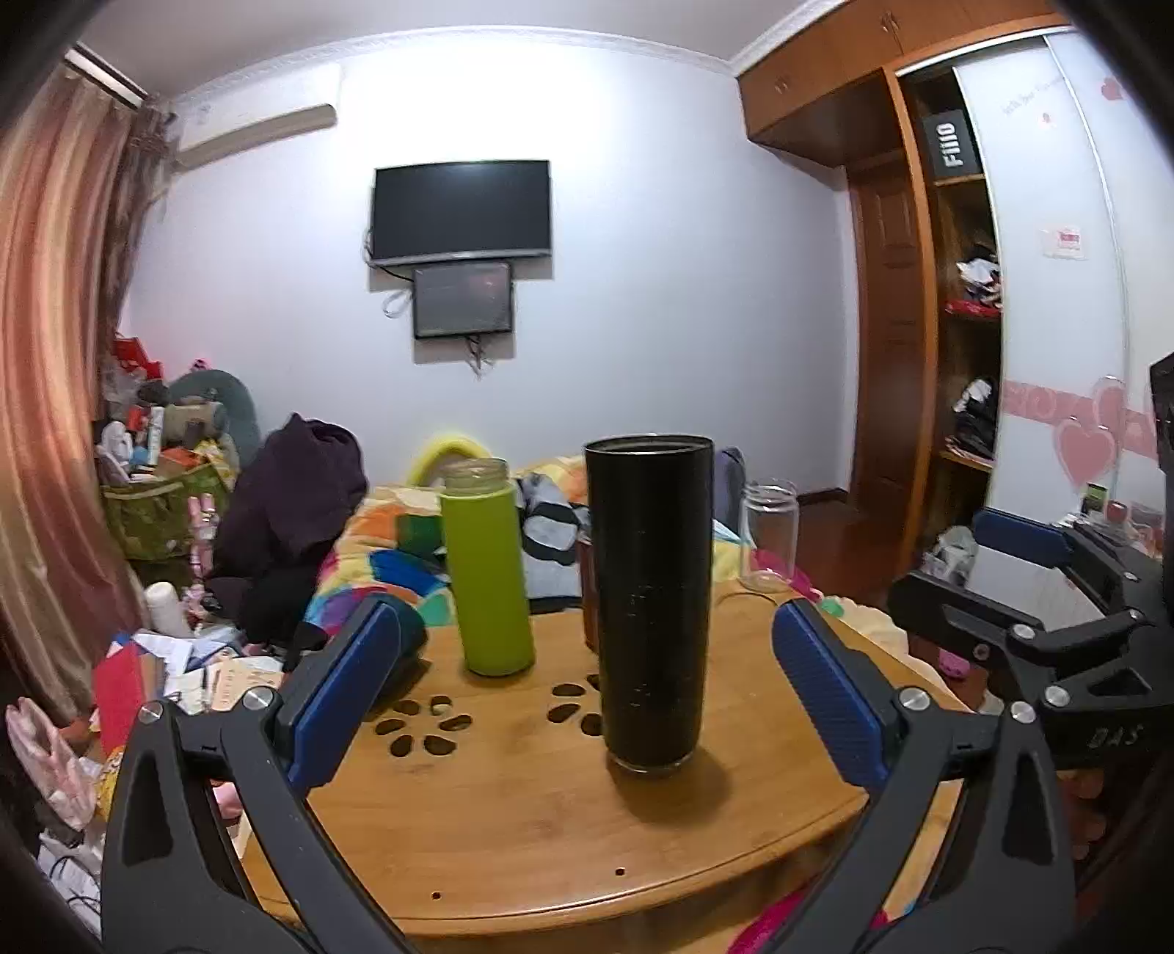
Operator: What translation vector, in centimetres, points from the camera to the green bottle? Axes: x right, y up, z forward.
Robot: (-7.8, -7.0, 34.0)
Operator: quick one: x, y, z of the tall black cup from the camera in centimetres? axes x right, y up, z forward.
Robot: (3.0, -6.0, 20.5)
